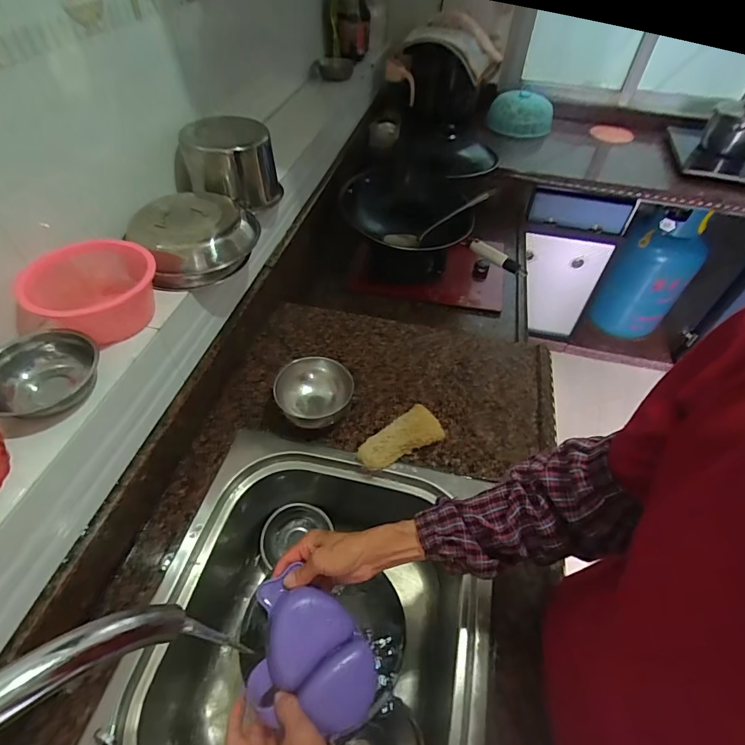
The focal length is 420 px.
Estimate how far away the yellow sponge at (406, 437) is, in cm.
67.4
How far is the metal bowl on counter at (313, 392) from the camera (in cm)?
69.9
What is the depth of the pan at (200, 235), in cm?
65.8
